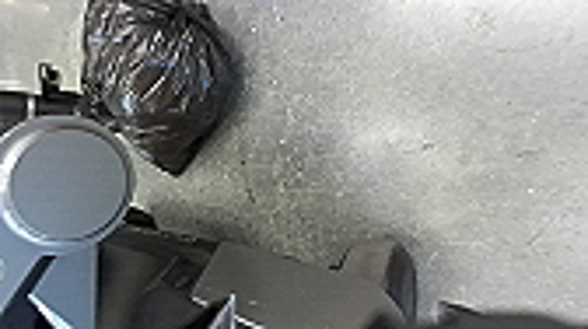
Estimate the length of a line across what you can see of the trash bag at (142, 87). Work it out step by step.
True span ~ 23.1 cm
Edges: (82, 87), (229, 87)
Span in the image = 229 - 82 = 147 px
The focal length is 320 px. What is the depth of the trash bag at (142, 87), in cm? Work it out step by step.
Depth = focal length * true span / span in the image = 320 * 23.1 / 147 = 50.3 cm
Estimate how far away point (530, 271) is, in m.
0.362
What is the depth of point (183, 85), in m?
0.487
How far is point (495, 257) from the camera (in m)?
0.380
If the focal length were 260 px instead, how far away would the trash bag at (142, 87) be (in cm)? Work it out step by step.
Depth = focal length * true span / span in the image = 260 * 23.1 / 147 = 40.9 cm
